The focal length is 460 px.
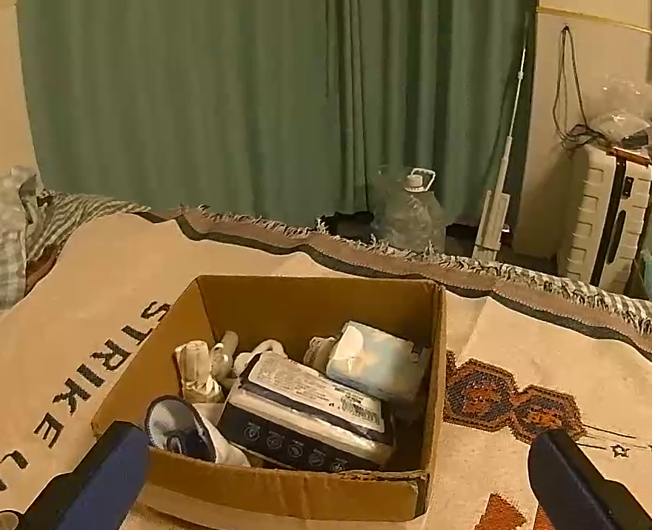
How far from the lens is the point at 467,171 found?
7.002ft

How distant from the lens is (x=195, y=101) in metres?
1.356

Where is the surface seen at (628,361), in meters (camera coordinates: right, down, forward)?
(0.320, 0.097, 0.400)

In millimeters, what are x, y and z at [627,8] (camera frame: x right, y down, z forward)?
(1242, -1106, 1385)

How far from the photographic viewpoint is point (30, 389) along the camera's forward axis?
42.9 cm

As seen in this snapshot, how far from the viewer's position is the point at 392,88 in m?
2.087

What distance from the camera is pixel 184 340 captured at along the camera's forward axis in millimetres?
383

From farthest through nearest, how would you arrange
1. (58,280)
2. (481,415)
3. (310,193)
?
(310,193), (58,280), (481,415)

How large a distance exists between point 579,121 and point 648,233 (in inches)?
23.67

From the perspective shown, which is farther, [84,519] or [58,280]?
[58,280]

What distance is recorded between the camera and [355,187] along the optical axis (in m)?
2.367

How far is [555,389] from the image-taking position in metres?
0.385

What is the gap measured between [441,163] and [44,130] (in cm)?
175.0

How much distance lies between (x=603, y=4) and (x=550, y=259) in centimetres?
121.9

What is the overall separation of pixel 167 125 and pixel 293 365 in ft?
3.812

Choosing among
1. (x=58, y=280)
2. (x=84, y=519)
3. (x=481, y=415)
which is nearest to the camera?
(x=84, y=519)

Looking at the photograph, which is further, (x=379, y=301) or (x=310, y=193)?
(x=310, y=193)

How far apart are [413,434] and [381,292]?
11.8cm

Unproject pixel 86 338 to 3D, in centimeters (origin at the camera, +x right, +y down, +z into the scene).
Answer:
(-28.9, 8.4, 49.2)

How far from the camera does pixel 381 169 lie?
2.146m

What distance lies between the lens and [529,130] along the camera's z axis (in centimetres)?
184.7

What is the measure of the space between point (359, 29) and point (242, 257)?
5.912 ft

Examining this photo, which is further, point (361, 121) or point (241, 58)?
point (361, 121)
